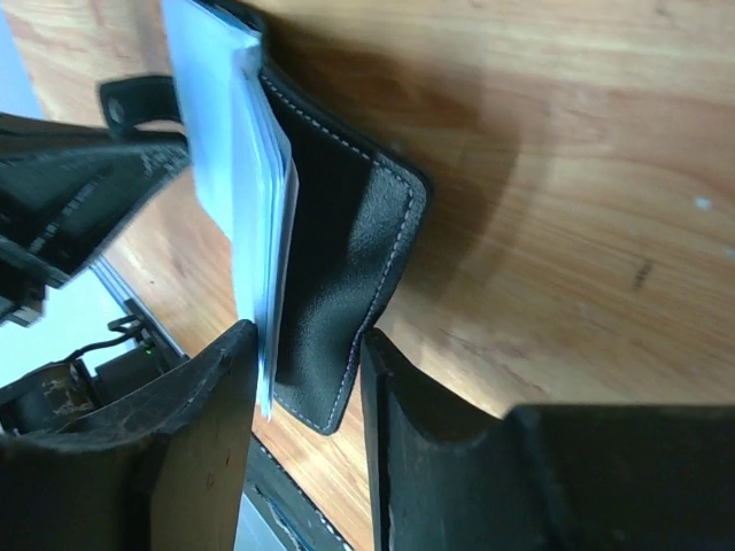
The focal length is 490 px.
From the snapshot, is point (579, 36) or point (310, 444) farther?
point (310, 444)

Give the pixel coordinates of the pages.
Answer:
(237, 172)

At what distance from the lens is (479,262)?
0.124 meters

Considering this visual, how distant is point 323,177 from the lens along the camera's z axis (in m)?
0.119

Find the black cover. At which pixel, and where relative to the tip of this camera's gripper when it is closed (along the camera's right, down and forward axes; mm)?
(351, 253), offset (14, -23, -27)

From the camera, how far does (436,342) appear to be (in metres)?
0.150

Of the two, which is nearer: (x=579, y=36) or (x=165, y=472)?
(x=165, y=472)

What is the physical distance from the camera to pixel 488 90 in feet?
0.337

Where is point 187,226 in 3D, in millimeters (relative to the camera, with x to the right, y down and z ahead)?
(-108, -29, 287)

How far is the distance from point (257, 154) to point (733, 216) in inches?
3.62

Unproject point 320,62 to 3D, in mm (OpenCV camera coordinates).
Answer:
(-13, -60, 138)

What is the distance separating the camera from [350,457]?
0.237m

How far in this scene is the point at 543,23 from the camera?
0.090 metres

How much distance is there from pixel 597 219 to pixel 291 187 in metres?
0.064

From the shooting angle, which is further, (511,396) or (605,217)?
(511,396)

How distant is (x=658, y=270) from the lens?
9.3 cm

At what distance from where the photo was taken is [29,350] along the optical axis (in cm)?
68.5
